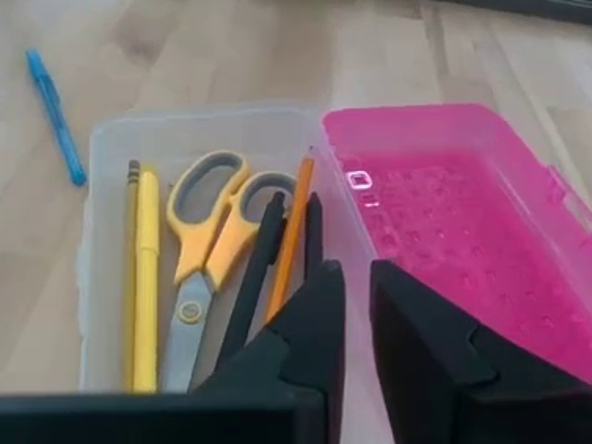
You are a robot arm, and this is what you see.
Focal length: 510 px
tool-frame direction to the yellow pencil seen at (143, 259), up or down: down
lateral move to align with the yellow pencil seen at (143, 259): 9.6cm to the left
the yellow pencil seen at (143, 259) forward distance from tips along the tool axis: 13.0cm
